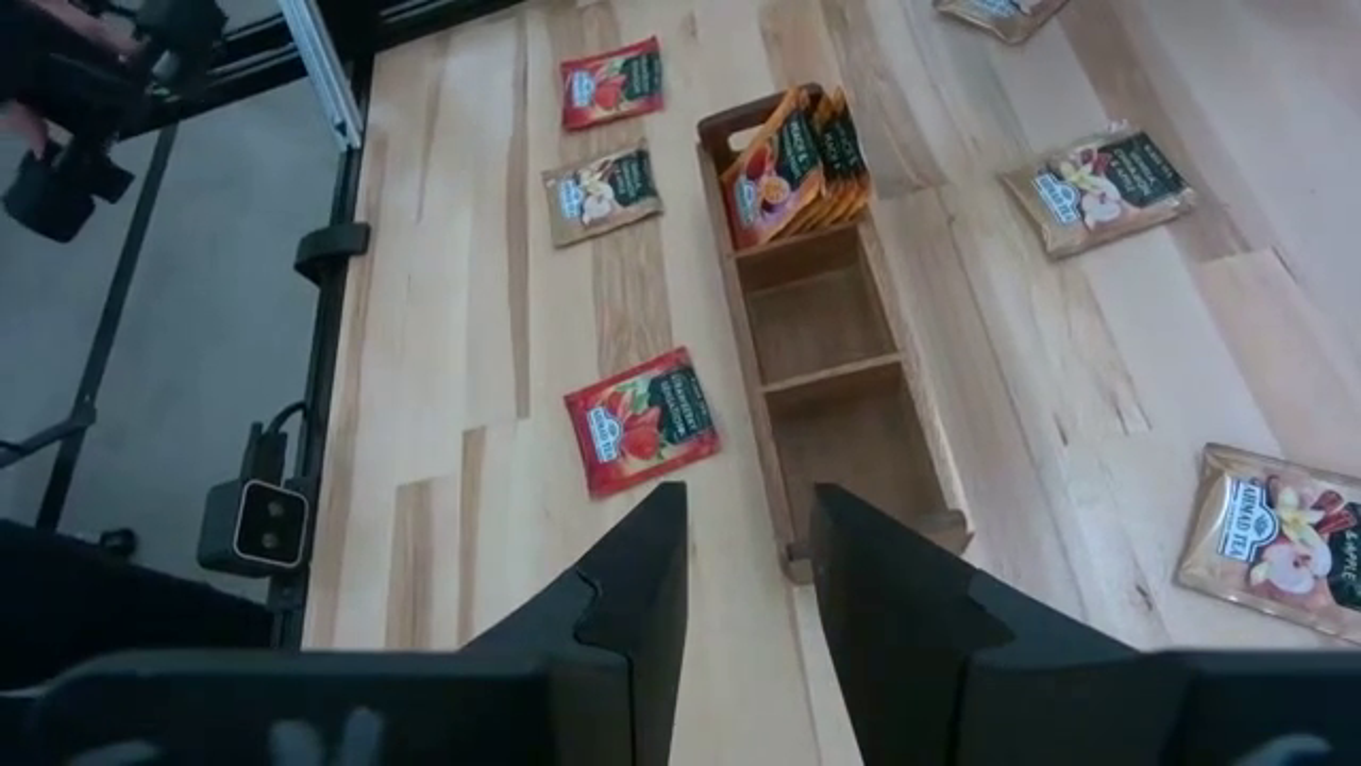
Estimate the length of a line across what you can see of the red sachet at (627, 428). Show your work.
Actual size ≈ 7.5 cm
Endpoints: (579, 448), (705, 397)
Apparent size = sqrt((705 - 579)^2 + (448 - 397)^2) = 136 px
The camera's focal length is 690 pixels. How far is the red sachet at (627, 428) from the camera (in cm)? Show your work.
Depth = focal length * actual size / apparent size = 690 * 7.5 / 136 = 38.1 cm
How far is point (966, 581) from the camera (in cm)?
7.1
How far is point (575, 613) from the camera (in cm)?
6.5
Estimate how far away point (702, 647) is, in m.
0.326
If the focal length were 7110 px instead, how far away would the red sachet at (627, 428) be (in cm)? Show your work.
Depth = focal length * actual size / apparent size = 7110 * 7.5 / 136 = 392.1 cm
